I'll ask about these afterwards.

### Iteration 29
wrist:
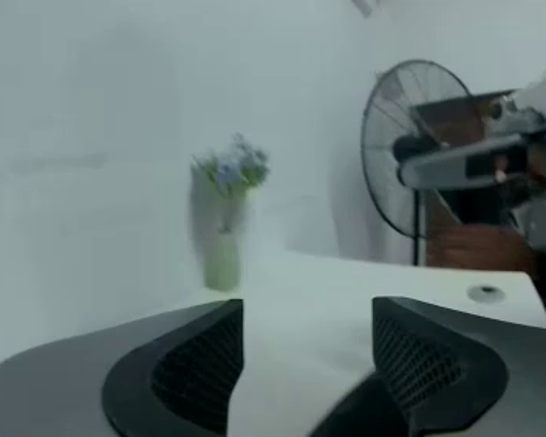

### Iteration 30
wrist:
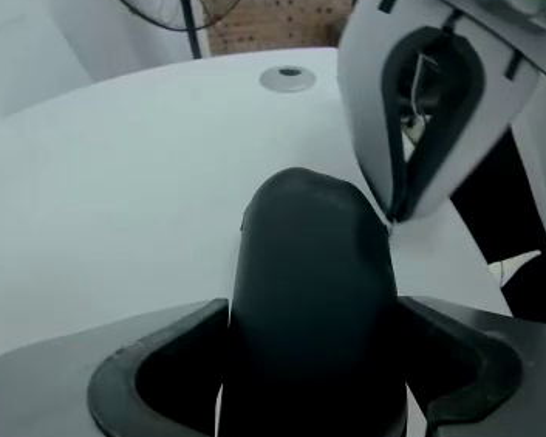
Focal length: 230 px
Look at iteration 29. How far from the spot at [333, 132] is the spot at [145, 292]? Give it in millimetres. About 833 mm
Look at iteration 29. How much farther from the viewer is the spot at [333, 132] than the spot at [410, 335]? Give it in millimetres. About 824 mm
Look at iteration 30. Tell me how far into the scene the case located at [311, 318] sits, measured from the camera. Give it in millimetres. About 99 mm
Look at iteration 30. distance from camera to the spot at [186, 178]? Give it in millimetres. About 179 mm
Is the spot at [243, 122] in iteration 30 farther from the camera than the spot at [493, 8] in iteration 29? No
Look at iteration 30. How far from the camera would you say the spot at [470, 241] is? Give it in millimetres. About 135 mm
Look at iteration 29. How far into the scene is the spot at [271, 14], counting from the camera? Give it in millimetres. About 602 mm
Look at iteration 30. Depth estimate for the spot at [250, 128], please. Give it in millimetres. About 202 mm
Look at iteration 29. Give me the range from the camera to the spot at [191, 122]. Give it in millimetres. About 456 mm
